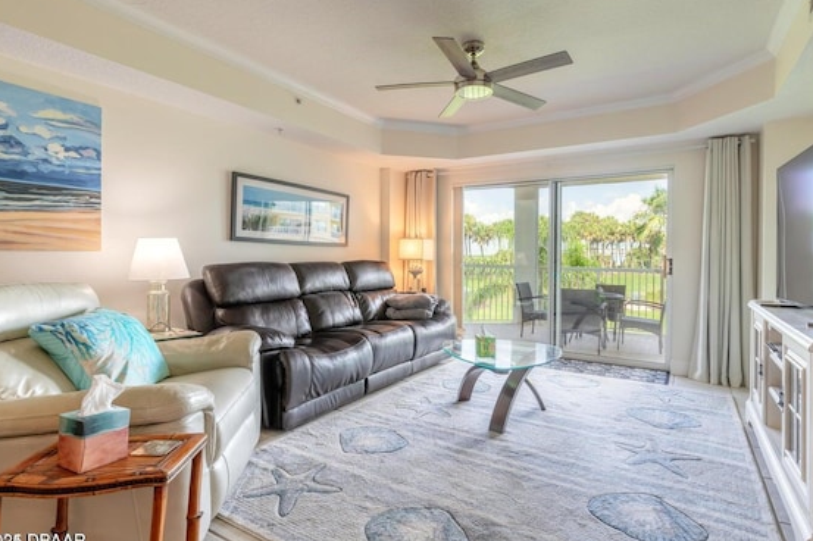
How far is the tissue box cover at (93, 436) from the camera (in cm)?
119.1
